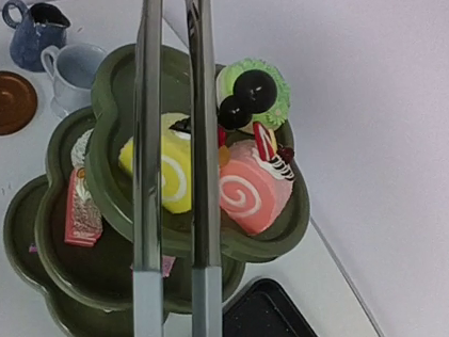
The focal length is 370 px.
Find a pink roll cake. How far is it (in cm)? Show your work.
Pixel: (256, 192)
Endpoints: (227, 164), (278, 215)
Span in pixels = √((278 − 227)² + (215 − 164)²) = 72 px
True span ≈ 5.0 cm
Depth = focal length × true span ÷ span in pixels = 370 × 5.0 ÷ 72 = 25.7 cm
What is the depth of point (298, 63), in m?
0.567
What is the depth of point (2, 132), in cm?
45.4
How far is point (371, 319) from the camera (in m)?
0.660
